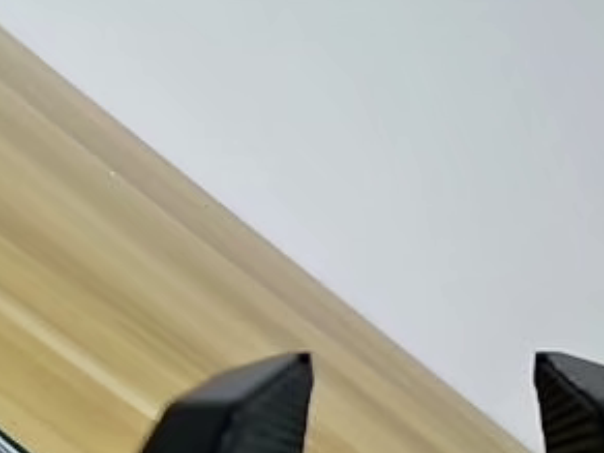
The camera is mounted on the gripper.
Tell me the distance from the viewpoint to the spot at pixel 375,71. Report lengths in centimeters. 62.8 centimeters
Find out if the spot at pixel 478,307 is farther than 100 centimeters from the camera no
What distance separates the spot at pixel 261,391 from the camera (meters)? 0.074 meters
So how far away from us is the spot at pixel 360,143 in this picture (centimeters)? 64.2 centimeters
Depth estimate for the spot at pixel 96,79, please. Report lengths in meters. 0.662 meters
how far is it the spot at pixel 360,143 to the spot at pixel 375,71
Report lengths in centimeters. 6.8 centimeters
